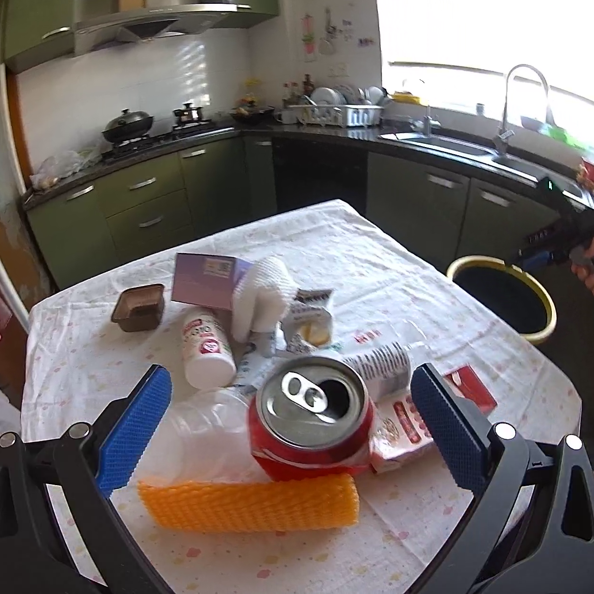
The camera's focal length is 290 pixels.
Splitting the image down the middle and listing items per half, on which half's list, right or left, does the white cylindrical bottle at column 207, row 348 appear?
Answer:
left
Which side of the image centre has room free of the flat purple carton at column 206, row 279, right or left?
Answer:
right
